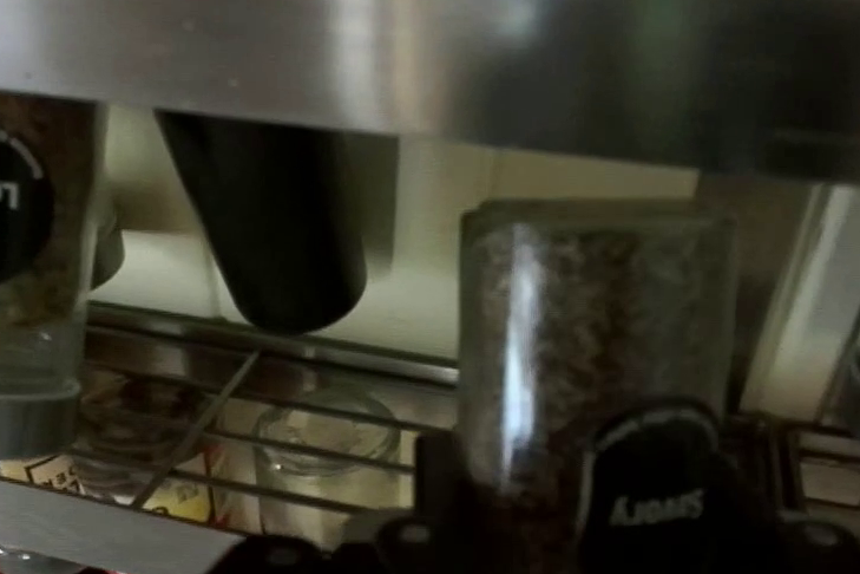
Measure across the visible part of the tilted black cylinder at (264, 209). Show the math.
Physical span ≈ 3.5 cm
Edge pixels: (205, 234), (343, 178)
Span in the image = √((343 − 205)² + (234 − 178)²) = 149 px
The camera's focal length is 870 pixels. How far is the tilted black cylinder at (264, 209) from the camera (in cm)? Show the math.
Distance = focal length × physical span / span in the image = 870 × 3.5 / 149 = 20.4 cm
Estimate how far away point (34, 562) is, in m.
0.298
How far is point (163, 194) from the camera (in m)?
0.254
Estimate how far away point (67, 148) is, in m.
0.167
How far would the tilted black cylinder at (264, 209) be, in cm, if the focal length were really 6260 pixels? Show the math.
Distance = focal length × physical span / span in the image = 6260 × 3.5 / 149 = 147.0 cm
